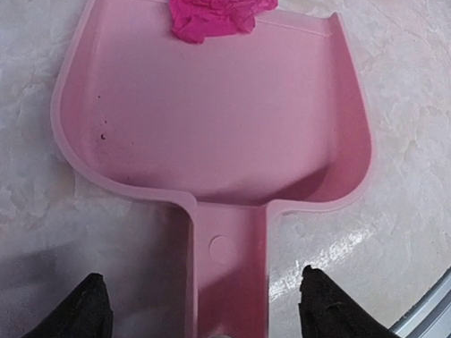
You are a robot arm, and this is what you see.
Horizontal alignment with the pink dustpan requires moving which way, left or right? Right
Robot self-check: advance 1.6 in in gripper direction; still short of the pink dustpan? Yes
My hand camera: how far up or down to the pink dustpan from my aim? Up: 0.9 in
